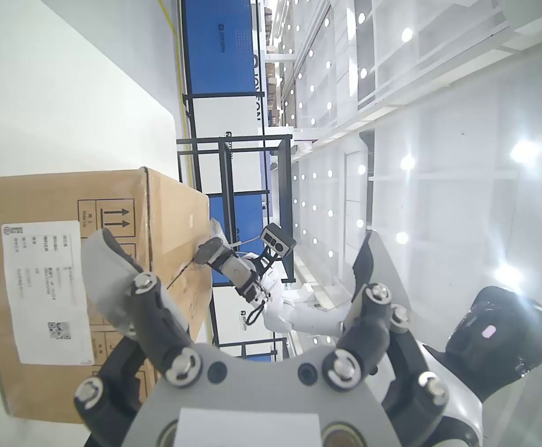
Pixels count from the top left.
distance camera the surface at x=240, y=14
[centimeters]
265.0
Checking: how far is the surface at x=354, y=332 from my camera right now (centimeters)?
6.9
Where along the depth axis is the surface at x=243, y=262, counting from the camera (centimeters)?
40.6
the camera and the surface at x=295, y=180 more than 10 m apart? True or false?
False
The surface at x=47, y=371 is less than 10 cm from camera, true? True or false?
False
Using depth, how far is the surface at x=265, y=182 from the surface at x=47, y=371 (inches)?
122.2
